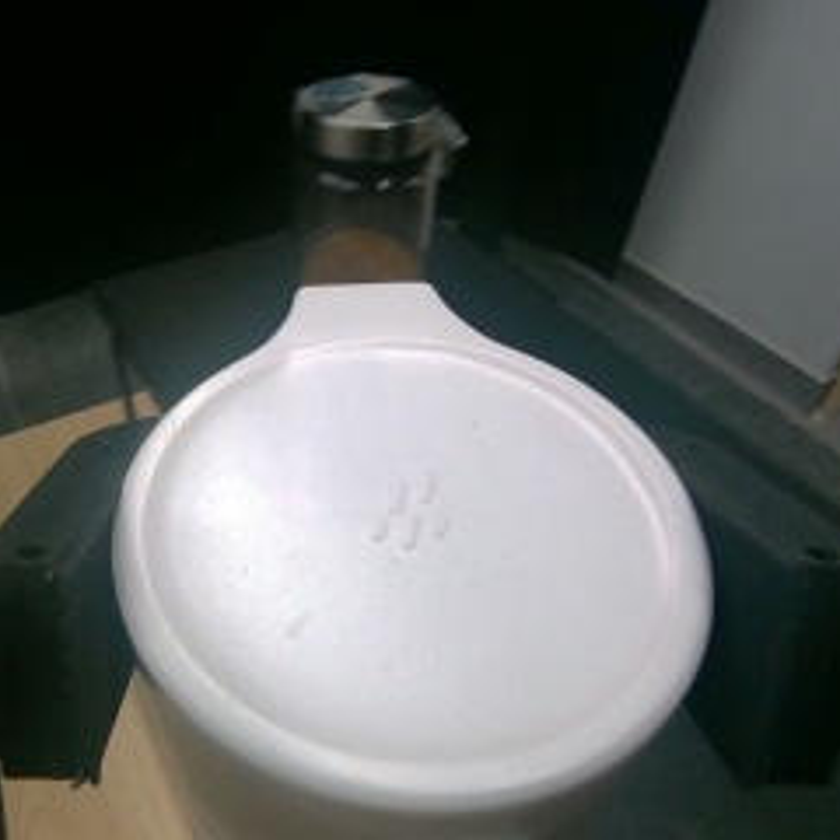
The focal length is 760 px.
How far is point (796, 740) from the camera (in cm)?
7.4
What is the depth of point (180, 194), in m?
1.223
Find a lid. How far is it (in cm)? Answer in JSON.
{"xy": [414, 568], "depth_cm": 7.6}
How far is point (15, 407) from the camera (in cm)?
166.4
